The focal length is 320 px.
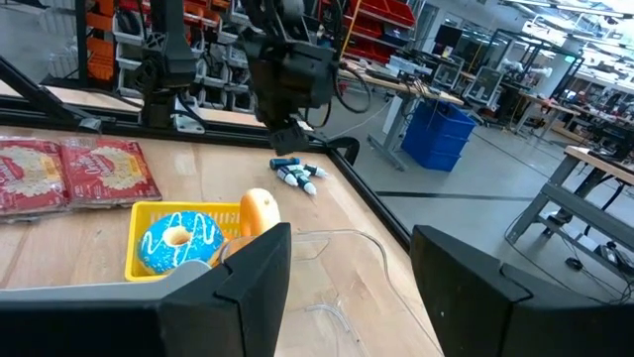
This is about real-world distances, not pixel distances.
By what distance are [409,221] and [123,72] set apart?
6.841ft

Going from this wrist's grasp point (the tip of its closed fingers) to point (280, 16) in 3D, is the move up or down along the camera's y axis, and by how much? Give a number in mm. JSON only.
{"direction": "up", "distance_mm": 225}

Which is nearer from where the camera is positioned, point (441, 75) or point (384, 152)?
point (384, 152)

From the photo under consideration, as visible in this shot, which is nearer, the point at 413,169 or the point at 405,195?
the point at 405,195

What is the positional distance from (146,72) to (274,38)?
26.3 centimetres

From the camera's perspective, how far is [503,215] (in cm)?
284.4

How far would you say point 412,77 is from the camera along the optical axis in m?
2.75

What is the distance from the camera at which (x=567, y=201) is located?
219.3 cm

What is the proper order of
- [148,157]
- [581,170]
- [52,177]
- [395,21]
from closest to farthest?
[52,177], [148,157], [581,170], [395,21]

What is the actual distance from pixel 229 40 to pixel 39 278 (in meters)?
1.94

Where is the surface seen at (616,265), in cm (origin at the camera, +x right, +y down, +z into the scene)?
(208.7, 59.7, 221.7)

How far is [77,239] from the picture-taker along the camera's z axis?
35.3 cm

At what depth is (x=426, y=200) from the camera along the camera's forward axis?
2623mm

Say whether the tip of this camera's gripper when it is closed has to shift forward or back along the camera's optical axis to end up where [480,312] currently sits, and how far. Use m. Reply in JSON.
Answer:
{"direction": "back", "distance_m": 0.042}

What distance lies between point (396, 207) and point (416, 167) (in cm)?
97.8

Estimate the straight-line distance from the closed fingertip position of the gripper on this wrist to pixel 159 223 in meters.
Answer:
0.29

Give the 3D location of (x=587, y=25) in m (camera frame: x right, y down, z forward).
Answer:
(3.988, -2.290, 4.688)

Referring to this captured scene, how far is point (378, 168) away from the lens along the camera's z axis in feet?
9.52

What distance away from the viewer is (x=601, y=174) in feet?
7.62

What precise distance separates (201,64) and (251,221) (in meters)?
1.97

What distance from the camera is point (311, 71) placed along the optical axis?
0.40 meters

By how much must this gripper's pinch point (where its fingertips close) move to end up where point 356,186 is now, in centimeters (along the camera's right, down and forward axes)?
(6.6, -0.4, 54.6)

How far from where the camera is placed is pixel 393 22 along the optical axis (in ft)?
14.09

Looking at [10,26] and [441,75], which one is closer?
[10,26]

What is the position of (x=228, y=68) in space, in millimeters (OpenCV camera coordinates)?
(-590, -725, 2081)

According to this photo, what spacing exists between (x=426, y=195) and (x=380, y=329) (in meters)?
2.49

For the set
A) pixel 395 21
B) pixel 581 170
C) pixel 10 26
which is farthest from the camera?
pixel 395 21
